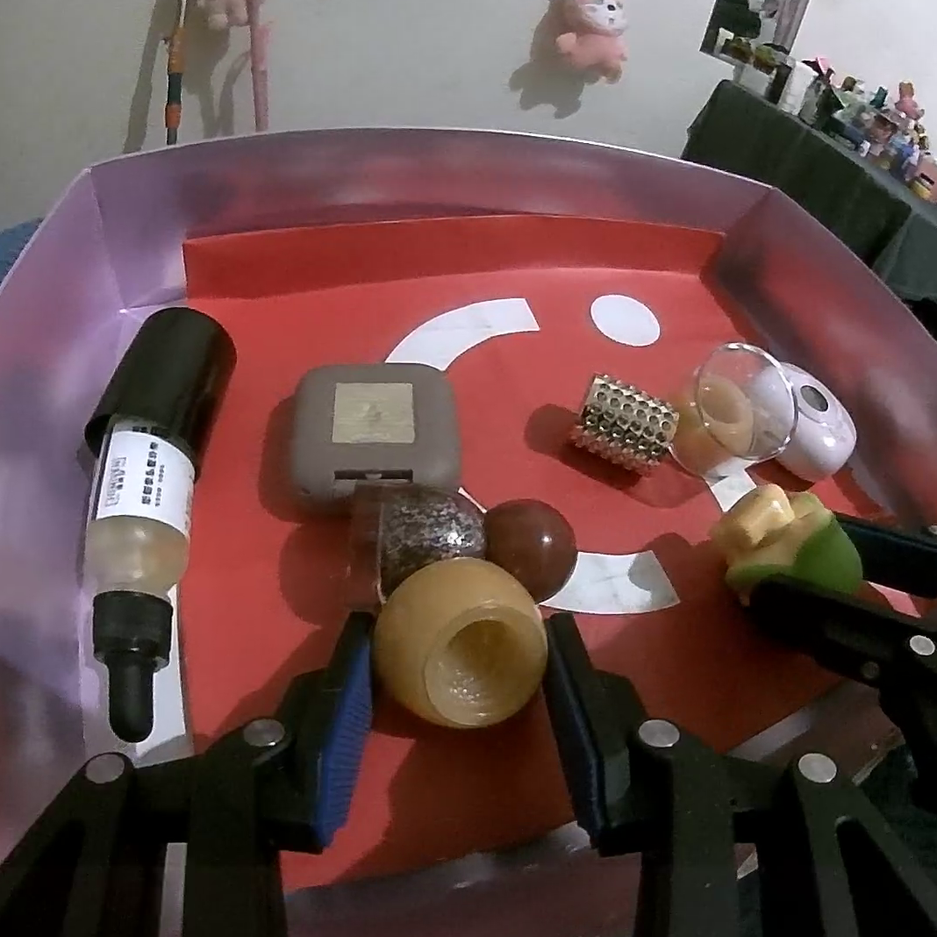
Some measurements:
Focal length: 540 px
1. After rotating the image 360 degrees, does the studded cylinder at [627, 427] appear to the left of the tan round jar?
no
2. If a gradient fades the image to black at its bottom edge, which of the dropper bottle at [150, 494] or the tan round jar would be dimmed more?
the tan round jar
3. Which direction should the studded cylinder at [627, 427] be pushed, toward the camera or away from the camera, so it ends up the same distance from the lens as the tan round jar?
toward the camera
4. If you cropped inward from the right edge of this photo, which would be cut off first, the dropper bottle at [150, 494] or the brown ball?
the brown ball
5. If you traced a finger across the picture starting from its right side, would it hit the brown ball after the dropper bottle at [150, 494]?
no
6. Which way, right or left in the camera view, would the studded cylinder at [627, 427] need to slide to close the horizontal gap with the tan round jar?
left
